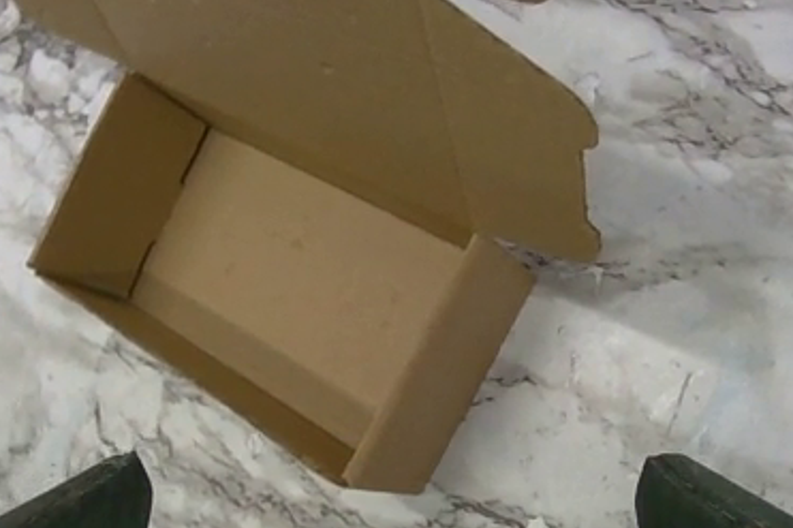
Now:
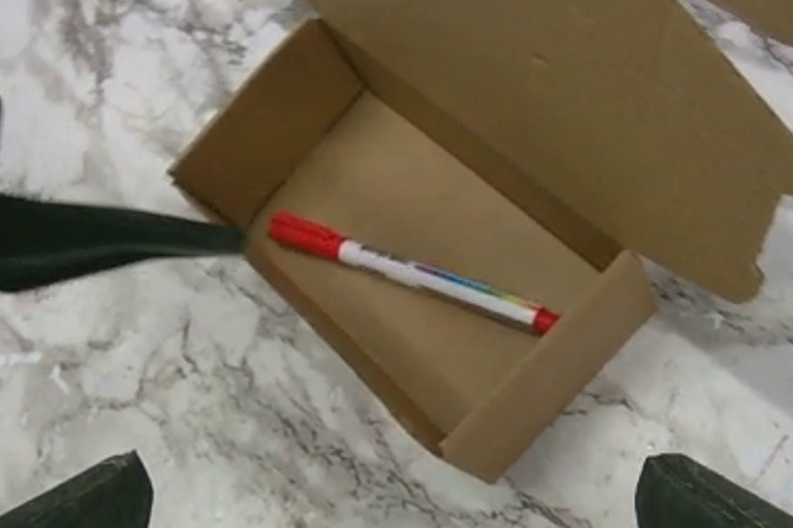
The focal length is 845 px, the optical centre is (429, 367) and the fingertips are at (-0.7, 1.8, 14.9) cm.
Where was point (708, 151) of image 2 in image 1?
[503, 122]
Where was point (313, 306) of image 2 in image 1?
[208, 359]
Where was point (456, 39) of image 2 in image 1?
[254, 65]
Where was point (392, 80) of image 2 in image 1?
[220, 115]
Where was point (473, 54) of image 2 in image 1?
[273, 76]
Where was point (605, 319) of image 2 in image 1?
[479, 304]
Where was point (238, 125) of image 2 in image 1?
[87, 195]
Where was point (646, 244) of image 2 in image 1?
[489, 224]
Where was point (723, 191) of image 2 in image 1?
[531, 158]
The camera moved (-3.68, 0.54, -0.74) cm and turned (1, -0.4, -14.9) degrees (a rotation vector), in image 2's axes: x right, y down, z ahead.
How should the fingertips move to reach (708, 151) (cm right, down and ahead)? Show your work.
In image 1: (503, 122)
Lens distortion: small
With the camera's turn undone = (503, 122) rotated by (-1, 0.4, 14.9) degrees = (567, 165)
Shift in x = 567 − 708 = -141 px
Pixels from centre = 567 − 429 = 138 px
Depth = (focal length × move right − pixels from centre × move ahead) / shift = (845 × (-3.68) − 138 × (-0.74)) / (-141) = (-3109.6 − (-102.12)) / (-141) = -3007.48 / (-141) = 21.3 cm
Right of the camera = (x − centre x) × depth / focal length = (708 − 429) × 21.3 / 845 = 7.0 cm
Down from the camera = (y − centre y) × depth / focal length = (151 − 367) × 21.3 / 845 = -5.4 cm
From the fingertips = (right, down, depth) − fingertips = (7.0, -5.4, 21.3) − (-0.7, 1.8, 14.9) = (7.7, -7.2, 6.4) cm
Is that point where the fingertips would close? no
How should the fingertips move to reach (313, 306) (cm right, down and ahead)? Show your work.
In image 1: (208, 359)
Lens distortion: small
With the camera's turn undone = (208, 359) rotated by (-1, 0.4, 14.9) degrees = (222, 318)
Shift in x = 222 − 313 = -91 px
Pixels from centre = 222 − 429 = -207 px
Depth = (focal length × move right − pixels from centre × move ahead) / shift = (845 × (-3.68) − (-207) × (-0.74)) / (-91) = (-3109.6 − 153.18) / (-91) = -3262.78 / (-91) = 35.9 cm
Right of the camera = (x − centre x) × depth / focal length = (313 − 429) × 35.9 / 845 = -4.9 cm
Down from the camera = (y − centre y) × depth / focal length = (306 − 367) × 35.9 / 845 = -2.6 cm
From the fingertips = (right, down, depth) − fingertips = (-4.9, -2.6, 35.9) − (-0.7, 1.8, 14.9) = (-4.2, -4.4, 21.0) cm
Is that point where the fingertips would close? no
